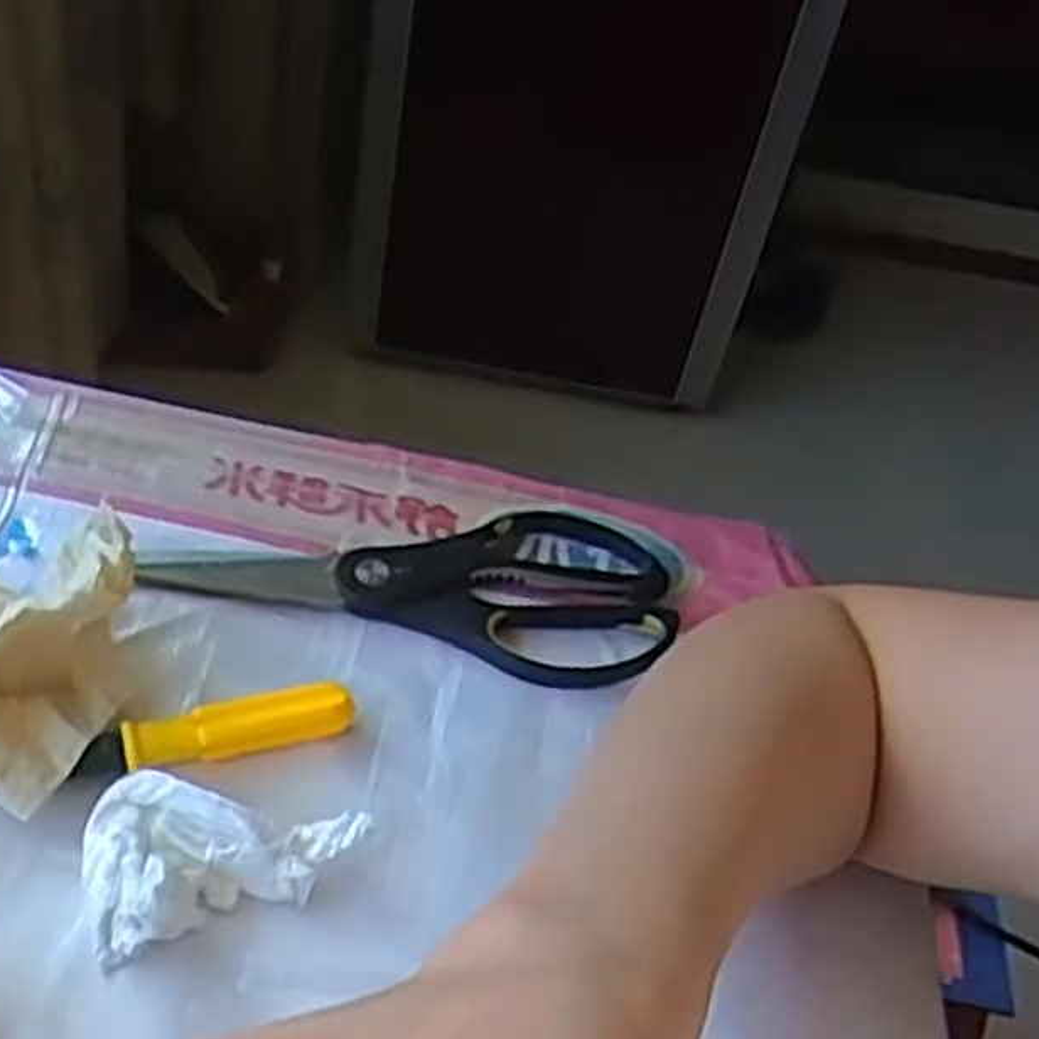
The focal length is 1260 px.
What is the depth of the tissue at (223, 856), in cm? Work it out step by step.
Edges: (85, 920), (370, 817)
Actual size ≈ 9.6 cm
Apparent size = √((370 - 85)² + (920 - 817)²) = 303 px
Depth = focal length · actual size / apparent size = 1260 · 9.6 / 303 = 39.9 cm
